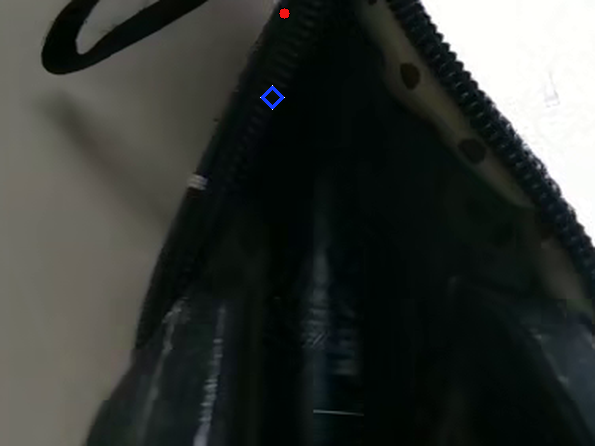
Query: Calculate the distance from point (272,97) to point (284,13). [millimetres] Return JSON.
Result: {"value_mm": 12}
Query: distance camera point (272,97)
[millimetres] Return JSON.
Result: {"value_mm": 88}
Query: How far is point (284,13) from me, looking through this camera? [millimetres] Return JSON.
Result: {"value_mm": 88}
